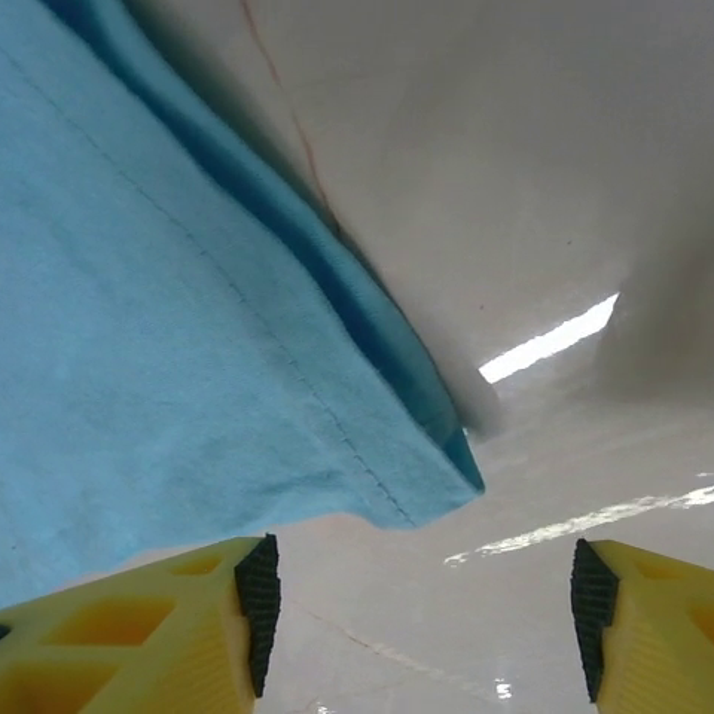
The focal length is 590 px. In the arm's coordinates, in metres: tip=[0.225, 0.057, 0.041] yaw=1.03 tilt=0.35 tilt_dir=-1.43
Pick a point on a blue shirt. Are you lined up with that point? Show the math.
Blue shirt: pixel (122, 326)
Spot straight below the gripper: (466, 441)
Error right in the picture ≈ -0.077 m
Error up in the picture ≈ 0.011 m
Picture right, in the arm's axes = (cos(yaw), sin(yaw)) = (cos(1.03), sin(1.03)) = (0.515, 0.857)
Picture up, in the arm's axes = (-sin(yaw), cos(yaw)) = (-0.857, 0.515)
Move = error right × picture right + error up × picture up = -0.077 × (0.515, 0.857) + 0.011 × (-0.857, 0.515) = (-0.049, -0.060) m
New position = tip + move = (0.225, 0.057) + (-0.049, -0.060) = (0.176, -0.003) m
Distance to move = √((-0.049)² + (-0.060)²) = 0.077 m
Lined up (within 0.02 m)? 0.077 ≥ 0.02, so no
